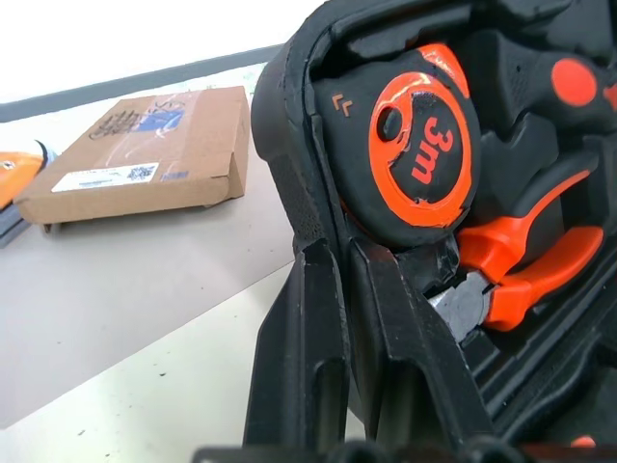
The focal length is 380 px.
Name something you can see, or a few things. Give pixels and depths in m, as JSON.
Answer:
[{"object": "tape measure", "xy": [419, 145], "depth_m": 0.107}]

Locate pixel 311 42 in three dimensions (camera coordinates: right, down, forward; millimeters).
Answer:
(1, -46, 93)

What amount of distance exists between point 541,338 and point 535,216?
0.144 feet

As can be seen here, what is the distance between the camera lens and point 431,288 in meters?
0.12

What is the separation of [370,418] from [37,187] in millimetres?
257

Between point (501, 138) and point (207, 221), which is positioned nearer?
point (501, 138)

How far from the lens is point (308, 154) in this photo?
0.294 ft

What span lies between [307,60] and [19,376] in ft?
0.62

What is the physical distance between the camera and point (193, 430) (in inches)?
5.91

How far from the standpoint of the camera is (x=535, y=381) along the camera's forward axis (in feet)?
0.42

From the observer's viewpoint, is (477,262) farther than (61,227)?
No

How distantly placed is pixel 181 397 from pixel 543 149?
0.574 ft

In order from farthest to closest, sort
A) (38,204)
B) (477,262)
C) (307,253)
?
(38,204)
(477,262)
(307,253)

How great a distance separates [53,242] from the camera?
0.828ft

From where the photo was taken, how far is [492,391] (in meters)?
0.12

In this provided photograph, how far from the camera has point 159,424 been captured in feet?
0.50

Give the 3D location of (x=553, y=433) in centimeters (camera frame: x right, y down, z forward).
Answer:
(7.9, 6.4, 12.1)

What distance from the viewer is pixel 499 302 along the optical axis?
0.13 metres
